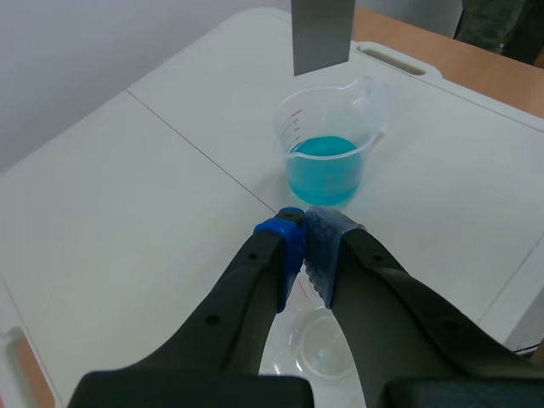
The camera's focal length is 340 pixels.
The spot at (320, 78) is further than the spot at (317, 45) by how much? In meters, please.

approx. 0.236 m

What's the depth of the spot at (223, 49) in this frame? In meters, please.

approx. 0.528 m

quick q: the spot at (21, 383) under 0.6 m from the cam?

yes

Guess how far the spot at (473, 223) is from the lens. In meters, please.

approx. 0.319 m

